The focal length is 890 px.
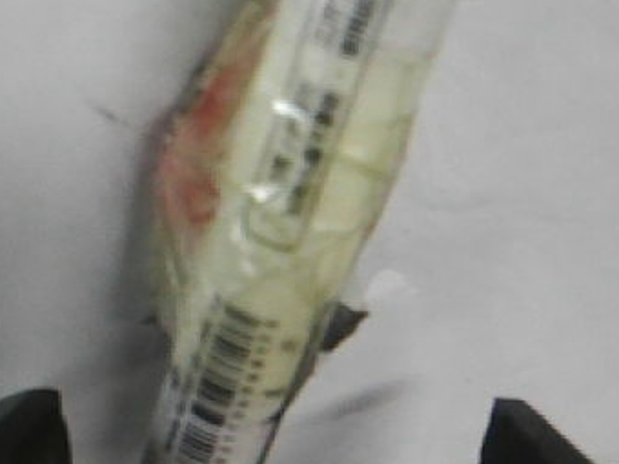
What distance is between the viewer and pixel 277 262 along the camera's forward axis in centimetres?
9.0

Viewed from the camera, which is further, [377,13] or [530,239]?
[530,239]

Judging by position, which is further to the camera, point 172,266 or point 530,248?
point 530,248

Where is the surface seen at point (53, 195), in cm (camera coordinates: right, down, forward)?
(-2.9, -0.4, 10.2)

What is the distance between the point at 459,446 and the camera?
0.526 feet

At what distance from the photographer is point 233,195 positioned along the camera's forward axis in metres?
0.090

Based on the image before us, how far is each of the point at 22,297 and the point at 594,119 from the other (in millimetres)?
79

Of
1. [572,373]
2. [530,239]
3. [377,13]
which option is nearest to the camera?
[377,13]

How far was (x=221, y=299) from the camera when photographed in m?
0.093

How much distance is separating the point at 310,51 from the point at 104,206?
0.037 m

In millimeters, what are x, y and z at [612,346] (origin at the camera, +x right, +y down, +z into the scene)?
(52, 20, 158)

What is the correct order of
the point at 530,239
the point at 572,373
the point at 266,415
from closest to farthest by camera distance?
the point at 266,415 < the point at 530,239 < the point at 572,373

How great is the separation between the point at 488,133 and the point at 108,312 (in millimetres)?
55

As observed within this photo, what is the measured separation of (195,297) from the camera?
0.316 feet

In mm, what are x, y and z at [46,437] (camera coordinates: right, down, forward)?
(-29, 23, 99)

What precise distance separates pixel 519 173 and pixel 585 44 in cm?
2.0

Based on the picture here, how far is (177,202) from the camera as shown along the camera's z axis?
98 millimetres

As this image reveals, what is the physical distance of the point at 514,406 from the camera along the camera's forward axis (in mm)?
112

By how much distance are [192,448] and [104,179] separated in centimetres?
3.3

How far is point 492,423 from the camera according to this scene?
11.1cm

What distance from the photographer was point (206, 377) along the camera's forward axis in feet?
0.322

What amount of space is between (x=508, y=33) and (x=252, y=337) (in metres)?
0.050

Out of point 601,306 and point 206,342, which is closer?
point 206,342
